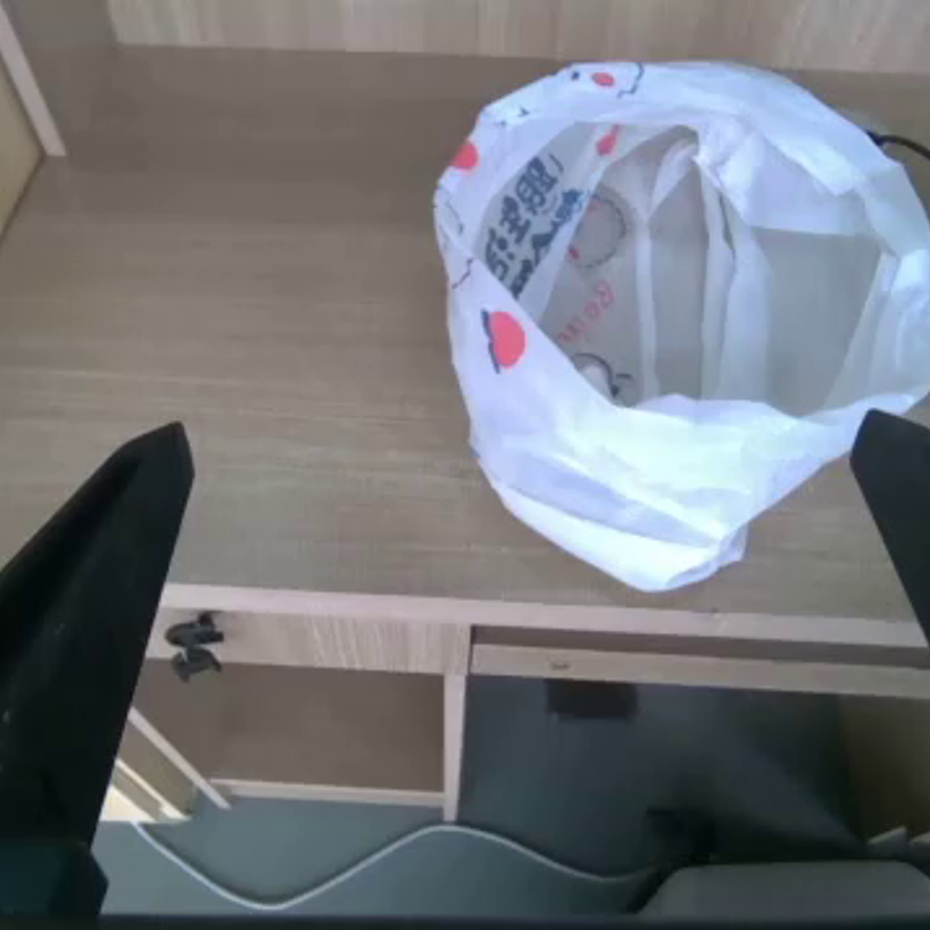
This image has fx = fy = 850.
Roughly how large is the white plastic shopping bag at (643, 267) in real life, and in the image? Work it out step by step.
Real span ≈ 26.5 cm
Opposite edges: (499, 100), (818, 470)
Span in the image = √((818 - 499)² + (470 - 100)²) = 489 px
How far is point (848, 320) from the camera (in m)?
0.480
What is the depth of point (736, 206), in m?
0.544
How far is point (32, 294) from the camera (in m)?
0.508
